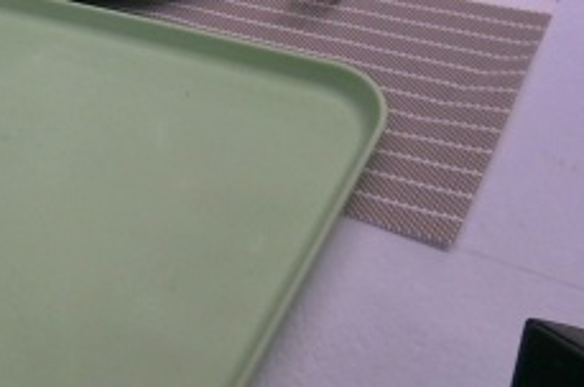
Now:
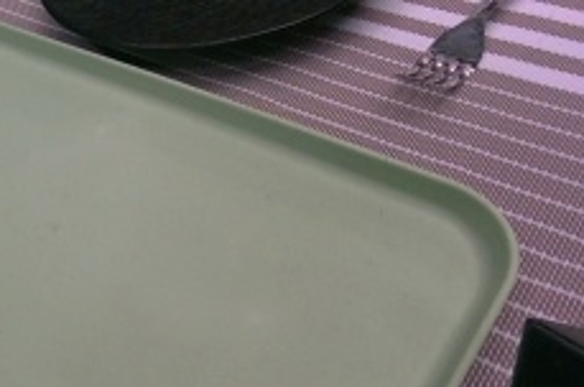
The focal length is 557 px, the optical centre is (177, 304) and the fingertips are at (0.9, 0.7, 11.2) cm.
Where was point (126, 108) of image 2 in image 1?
[57, 37]
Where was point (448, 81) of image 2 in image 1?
out of view
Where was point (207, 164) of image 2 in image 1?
[132, 74]
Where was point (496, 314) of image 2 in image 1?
[366, 158]
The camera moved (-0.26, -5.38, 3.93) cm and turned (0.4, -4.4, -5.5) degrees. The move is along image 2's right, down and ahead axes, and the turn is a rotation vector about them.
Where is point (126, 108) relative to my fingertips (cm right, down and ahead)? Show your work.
Same point in image 1: (57, 37)
Lens distortion: small
Without the rotation = (57, 37) rotated by (-0.4, 4.4, 5.5) degrees = (127, 37)
Shift in y = 37 − 108 = -71 px
Pixels from centre = 37 − 304 = -267 px
Depth = (focal length × move down − pixels from centre × move ahead) ÷ shift = (557 × (-5.38) − (-267) × 3.93) ÷ (-71) = (-2996.66 − (-1049.31)) ÷ (-71) = -1947.35 ÷ (-71) = 27.4 cm
Right of the camera = (x − centre x) × depth ÷ focal length = (126 − 177) × 27.4 ÷ 557 = -2.5 cm
Down from the camera = (y − centre y) × depth ÷ focal length = (108 − 304) × 27.4 ÷ 557 = -9.6 cm
From the fingertips = (right, down, depth) − fingertips = (-2.5, -9.6, 27.4) − (0.9, 0.7, 11.2) = (-3.4, -10.3, 16.2) cm
Between the fingers? no
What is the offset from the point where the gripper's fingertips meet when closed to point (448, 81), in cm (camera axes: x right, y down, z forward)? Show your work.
Same point in image 1: out of view, so can't triangulate
Depth by eye ≈ 25.0 cm
Right of the camera ≈ 12.3 cm
Down from the camera ≈ -10.2 cm
From the fingertips = (right, down, depth) − fingertips = (12.3, -10.2, 25.0) − (0.9, 0.7, 11.2) = (11.4, -10.9, 13.8) cm
Between the fingers? no
